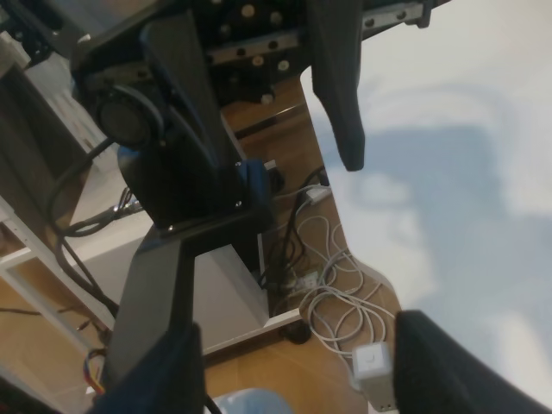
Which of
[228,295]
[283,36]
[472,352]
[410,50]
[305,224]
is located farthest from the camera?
[305,224]

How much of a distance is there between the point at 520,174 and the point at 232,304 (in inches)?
39.07

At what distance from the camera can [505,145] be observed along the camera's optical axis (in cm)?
47.4

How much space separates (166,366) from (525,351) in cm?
29.6

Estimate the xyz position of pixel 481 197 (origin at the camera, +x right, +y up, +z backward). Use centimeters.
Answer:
(17.3, 1.0, -43.7)

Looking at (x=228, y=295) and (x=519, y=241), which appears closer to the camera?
(x=519, y=241)

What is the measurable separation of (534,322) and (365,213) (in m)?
0.18

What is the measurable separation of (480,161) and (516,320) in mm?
175

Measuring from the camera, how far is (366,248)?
44.5cm

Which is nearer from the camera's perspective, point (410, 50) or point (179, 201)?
point (179, 201)

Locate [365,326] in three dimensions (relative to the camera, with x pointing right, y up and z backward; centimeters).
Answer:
(26.1, -33.2, -149.0)

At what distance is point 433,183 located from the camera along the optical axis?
1.558 feet

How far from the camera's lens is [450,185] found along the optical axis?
464mm

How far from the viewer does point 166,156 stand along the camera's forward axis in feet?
1.38

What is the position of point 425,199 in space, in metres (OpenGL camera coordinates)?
(0.134, 0.010, -0.462)

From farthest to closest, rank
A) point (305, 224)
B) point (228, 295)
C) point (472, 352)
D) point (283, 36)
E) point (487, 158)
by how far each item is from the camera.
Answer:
point (305, 224)
point (228, 295)
point (487, 158)
point (472, 352)
point (283, 36)

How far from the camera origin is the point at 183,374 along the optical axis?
0.10 metres

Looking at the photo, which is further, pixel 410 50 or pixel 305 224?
pixel 305 224

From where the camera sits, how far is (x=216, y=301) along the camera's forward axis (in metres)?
1.33

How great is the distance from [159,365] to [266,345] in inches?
60.18

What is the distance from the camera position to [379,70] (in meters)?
0.68

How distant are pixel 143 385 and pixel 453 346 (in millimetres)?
57

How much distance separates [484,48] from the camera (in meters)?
0.62
